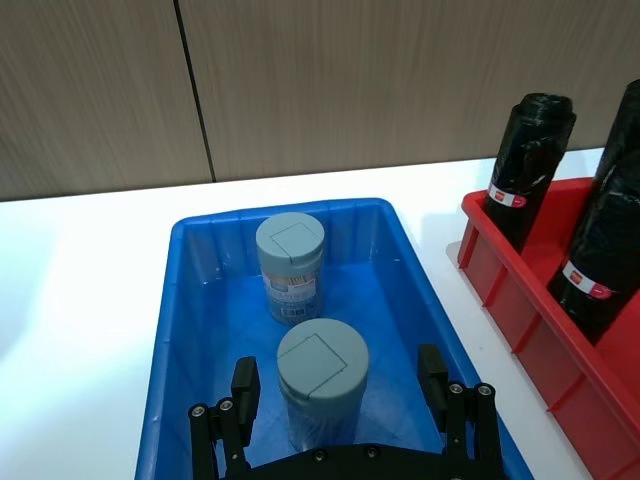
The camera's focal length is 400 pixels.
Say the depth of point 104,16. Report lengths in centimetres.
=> 35
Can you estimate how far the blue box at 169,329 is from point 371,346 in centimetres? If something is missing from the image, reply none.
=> 15
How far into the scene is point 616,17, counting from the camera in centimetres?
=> 43
